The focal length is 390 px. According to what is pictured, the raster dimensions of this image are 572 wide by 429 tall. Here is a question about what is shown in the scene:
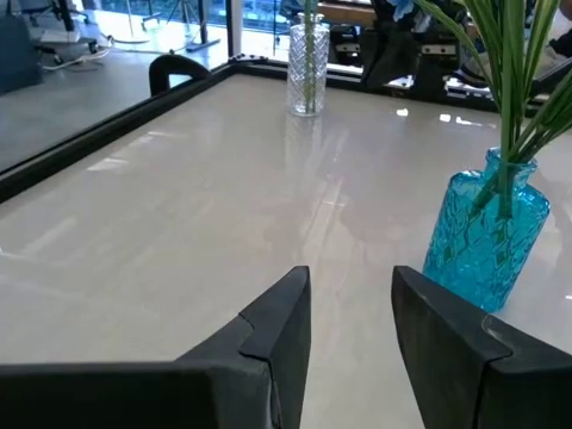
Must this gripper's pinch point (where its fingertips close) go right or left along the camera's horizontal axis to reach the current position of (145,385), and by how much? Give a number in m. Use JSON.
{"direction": "left", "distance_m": 0.032}

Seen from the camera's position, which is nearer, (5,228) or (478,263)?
(478,263)

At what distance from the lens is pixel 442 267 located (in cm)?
26.8

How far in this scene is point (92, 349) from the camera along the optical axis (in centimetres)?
23.9

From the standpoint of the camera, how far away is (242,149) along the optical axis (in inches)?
18.81

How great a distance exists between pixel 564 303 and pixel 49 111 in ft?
10.69

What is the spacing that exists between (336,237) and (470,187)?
0.13 meters

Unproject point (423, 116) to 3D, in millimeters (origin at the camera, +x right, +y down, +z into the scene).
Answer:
(224, -160, 613)

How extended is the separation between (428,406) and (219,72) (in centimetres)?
70.8

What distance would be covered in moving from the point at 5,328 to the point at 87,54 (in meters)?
4.37

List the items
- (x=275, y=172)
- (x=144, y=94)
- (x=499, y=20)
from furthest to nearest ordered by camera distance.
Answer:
(x=144, y=94), (x=275, y=172), (x=499, y=20)

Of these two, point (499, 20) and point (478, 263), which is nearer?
point (499, 20)

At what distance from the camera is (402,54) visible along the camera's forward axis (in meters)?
0.48

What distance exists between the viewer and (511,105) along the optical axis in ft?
0.70

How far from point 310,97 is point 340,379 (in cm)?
43.6

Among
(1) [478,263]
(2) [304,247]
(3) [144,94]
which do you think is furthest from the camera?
(3) [144,94]

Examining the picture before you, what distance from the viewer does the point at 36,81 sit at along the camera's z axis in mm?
3313

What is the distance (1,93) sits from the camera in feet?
10.19

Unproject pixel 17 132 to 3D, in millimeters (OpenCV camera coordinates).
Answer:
(-1661, -506, 2514)

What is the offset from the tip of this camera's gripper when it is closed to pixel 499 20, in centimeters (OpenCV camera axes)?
(10.0, -12.8, 9.7)

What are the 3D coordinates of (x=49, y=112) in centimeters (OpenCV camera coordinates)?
(-164.1, -71.0, 280.9)

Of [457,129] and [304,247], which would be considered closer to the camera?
[304,247]

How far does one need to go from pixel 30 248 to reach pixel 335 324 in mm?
242

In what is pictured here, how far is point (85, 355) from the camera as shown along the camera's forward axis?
0.23 meters

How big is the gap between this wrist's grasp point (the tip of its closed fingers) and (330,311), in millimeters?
168

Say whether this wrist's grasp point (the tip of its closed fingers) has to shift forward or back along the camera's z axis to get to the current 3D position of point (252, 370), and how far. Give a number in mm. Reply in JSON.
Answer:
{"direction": "back", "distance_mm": 54}

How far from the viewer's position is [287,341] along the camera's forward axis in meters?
0.07
